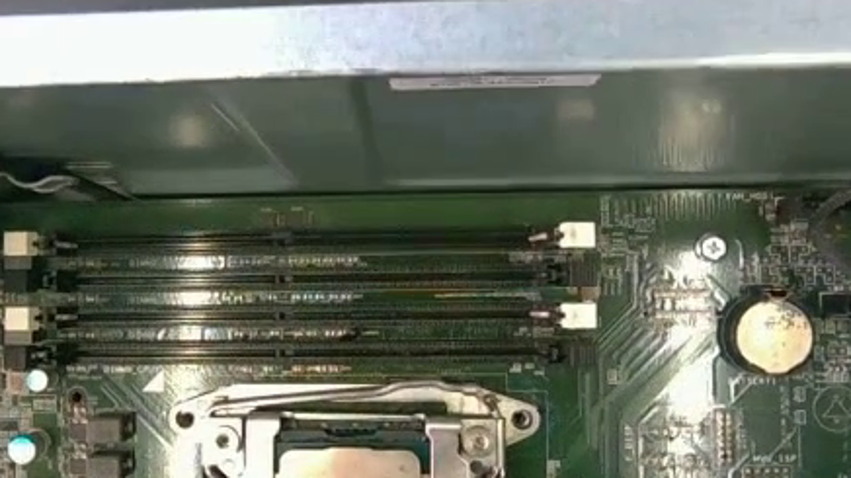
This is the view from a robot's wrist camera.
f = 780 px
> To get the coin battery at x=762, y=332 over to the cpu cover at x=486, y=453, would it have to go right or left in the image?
left
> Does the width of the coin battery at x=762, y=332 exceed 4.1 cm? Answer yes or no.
No.
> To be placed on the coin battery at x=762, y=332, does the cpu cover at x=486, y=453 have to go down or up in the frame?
up
